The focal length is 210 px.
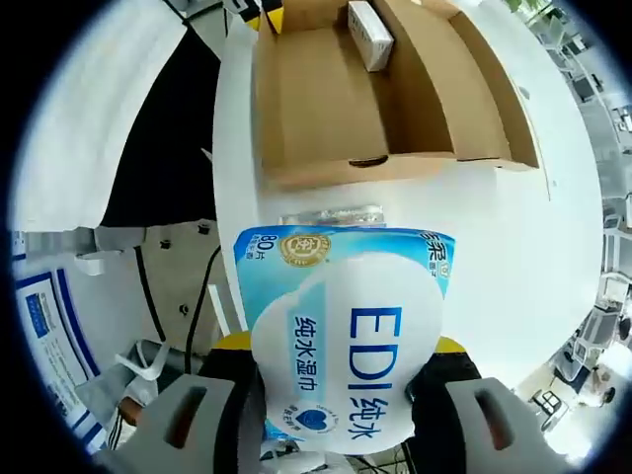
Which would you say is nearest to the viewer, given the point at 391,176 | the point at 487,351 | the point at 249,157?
the point at 391,176

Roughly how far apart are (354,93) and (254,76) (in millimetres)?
148

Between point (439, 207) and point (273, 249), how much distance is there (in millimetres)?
223

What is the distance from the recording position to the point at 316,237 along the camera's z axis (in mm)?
80

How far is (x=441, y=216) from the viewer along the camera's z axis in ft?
0.759

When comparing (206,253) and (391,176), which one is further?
(206,253)

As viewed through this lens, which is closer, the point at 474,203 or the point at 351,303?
the point at 351,303

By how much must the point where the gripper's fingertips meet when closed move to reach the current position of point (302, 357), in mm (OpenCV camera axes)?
(-22, -14, -63)

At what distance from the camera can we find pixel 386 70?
205mm

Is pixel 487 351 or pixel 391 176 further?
pixel 487 351

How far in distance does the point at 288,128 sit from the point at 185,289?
120.6 centimetres

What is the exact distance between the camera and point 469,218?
23.2 cm

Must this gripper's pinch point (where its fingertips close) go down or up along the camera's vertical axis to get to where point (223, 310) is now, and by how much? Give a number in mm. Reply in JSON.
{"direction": "down", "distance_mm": 50}

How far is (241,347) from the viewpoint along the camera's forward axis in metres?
0.077

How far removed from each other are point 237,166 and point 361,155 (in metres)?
0.150

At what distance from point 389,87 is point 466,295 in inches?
11.89

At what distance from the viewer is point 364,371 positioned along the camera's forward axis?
62 mm

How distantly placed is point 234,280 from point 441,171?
295 millimetres

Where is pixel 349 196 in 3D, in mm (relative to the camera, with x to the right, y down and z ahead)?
(19, -51, 229)

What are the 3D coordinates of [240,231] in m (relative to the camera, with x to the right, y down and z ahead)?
(-0.109, -0.012, 0.232)

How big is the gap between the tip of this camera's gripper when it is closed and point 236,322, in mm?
248

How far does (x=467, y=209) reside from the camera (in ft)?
0.758

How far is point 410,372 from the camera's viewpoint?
2.41 inches

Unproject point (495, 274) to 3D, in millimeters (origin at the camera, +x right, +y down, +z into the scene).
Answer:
(245, 49, 239)

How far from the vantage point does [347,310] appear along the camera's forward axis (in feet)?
0.209

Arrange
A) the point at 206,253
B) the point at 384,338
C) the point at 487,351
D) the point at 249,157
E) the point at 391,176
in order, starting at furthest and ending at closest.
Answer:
1. the point at 206,253
2. the point at 487,351
3. the point at 249,157
4. the point at 391,176
5. the point at 384,338

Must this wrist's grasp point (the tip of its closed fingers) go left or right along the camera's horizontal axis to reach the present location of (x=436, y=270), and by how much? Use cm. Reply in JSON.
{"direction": "right", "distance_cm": 2.8}
